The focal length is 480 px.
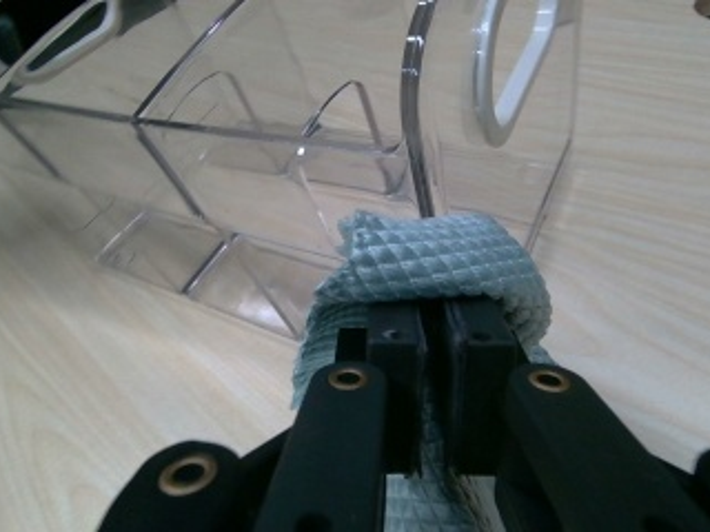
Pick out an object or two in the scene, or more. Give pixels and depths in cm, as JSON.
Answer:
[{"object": "light blue quilted cloth", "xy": [435, 260], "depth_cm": 9.2}]

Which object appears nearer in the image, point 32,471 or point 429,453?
point 429,453

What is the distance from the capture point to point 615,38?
310mm

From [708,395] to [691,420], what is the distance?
0.012 meters

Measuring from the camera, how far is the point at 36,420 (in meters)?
0.231

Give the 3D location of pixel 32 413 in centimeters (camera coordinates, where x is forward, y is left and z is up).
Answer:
(23.4, 15.4, -7.1)

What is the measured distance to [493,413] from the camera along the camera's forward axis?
75 mm

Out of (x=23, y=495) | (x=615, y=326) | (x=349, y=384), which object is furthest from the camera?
(x=23, y=495)

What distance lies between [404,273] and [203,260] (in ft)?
0.673

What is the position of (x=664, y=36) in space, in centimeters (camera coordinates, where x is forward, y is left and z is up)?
(29.8, -19.7, 14.6)

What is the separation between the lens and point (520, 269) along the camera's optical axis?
3.77 inches

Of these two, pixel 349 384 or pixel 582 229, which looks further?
pixel 582 229

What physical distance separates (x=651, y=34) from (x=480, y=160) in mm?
156

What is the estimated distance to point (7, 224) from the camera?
0.348 metres

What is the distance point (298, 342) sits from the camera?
0.724 ft

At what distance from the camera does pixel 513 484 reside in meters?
0.069

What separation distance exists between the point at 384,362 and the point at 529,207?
0.185 meters

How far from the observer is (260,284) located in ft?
0.819
